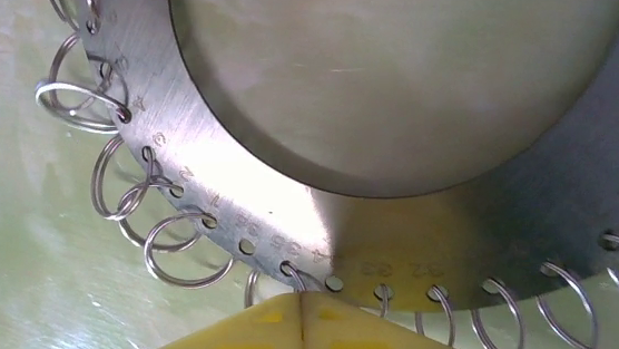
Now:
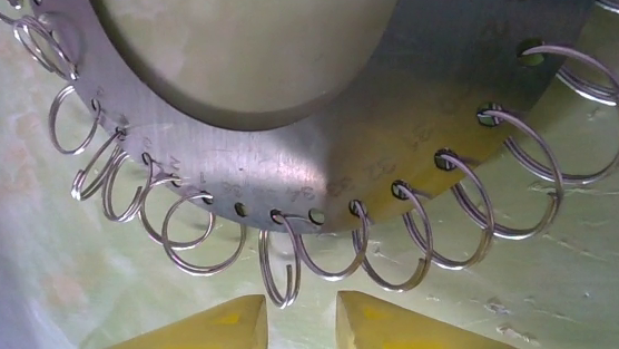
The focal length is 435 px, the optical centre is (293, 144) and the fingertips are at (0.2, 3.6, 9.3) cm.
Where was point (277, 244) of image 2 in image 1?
[269, 289]
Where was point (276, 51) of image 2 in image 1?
[373, 124]
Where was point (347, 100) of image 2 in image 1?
[429, 201]
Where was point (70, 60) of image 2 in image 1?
[96, 10]
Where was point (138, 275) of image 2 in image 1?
[66, 255]
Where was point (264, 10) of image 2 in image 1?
[381, 82]
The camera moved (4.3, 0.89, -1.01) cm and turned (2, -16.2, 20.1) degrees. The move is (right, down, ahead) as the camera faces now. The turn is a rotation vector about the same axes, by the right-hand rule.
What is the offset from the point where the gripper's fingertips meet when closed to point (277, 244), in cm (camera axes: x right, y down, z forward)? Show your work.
In image 1: (269, 289)
Lens distortion: small
Corrected for the turn = (269, 289) rotated by (-2, 16.2, -20.1) degrees = (450, 290)
Shift in x = 450 - 277 = 173 px
Pixels from centre = 450 - 293 = 157 px
Depth = (focal length * move right - pixels from centre * move ahead) / shift = (435 * 4.3 - 157 * (-1.01)) / 173 = (1870.5 - (-158.57)) / 173 = 2029.07 / 173 = 11.7 cm
Right of the camera = (x - centre x) * depth / focal length = (277 - 293) * 11.7 / 435 = -0.4 cm
Down from the camera = (y - centre y) * depth / focal length = (244 - 144) * 11.7 / 435 = 2.7 cm
Offset = (right, down, depth) - fingertips = (-0.4, 2.7, 11.7) - (0.2, 3.6, 9.3) = (-0.6, -0.9, 2.4) cm
Between the fingers? no
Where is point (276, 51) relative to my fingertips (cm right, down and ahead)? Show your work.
In image 1: (373, 124)
Lens distortion: small
Corrected for the turn = (373, 124) rotated by (-2, 16.2, -20.1) degrees = (497, 86)
Shift in x = 497 - 276 = 221 px
Pixels from centre = 497 - 293 = 204 px
Depth = (focal length * move right - pixels from centre * move ahead) / shift = (435 * 4.3 - 204 * (-1.01)) / 221 = (1870.5 - (-206.04)) / 221 = 2076.54 / 221 = 9.4 cm
Right of the camera = (x - centre x) * depth / focal length = (276 - 293) * 9.4 / 435 = -0.4 cm
Down from the camera = (y - centre y) * depth / focal length = (51 - 144) * 9.4 / 435 = -2.0 cm
Offset = (right, down, depth) - fingertips = (-0.4, -2.0, 9.4) - (0.2, 3.6, 9.3) = (-0.6, -5.6, 0.1) cm
Between the fingers? no
